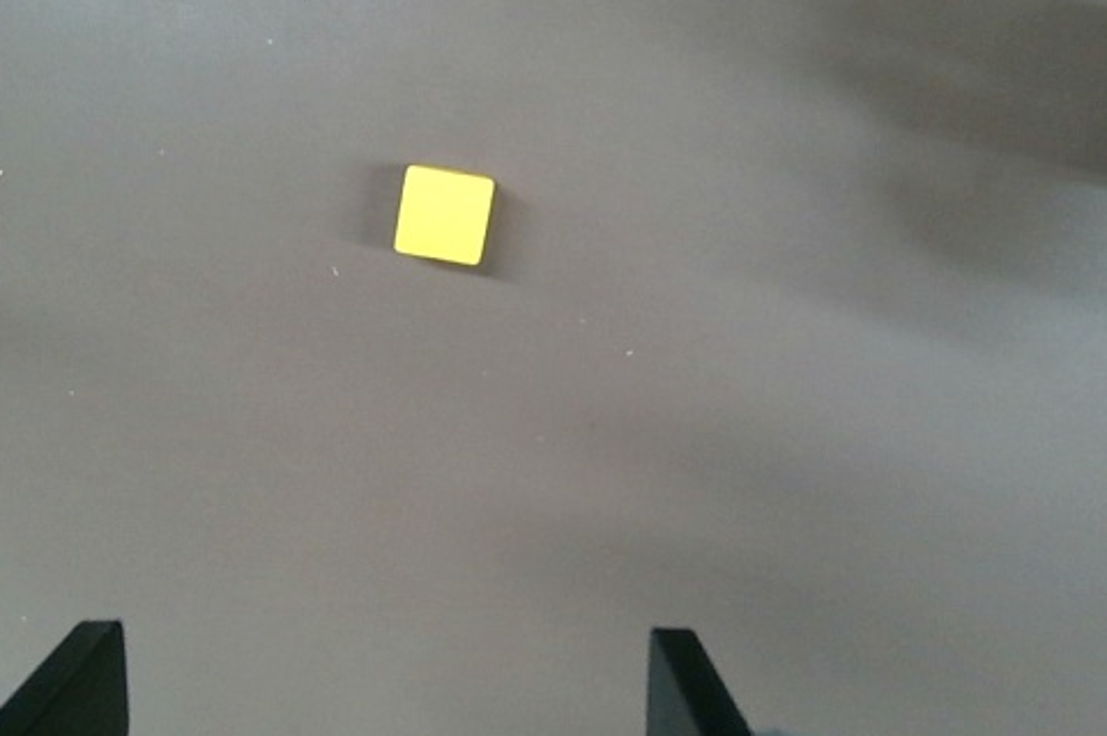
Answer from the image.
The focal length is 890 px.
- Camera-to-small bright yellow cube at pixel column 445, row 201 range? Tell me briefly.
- Somewhere near 50.3 centimeters.
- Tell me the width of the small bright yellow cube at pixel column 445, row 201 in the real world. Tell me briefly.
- Something like 4.8 centimeters.
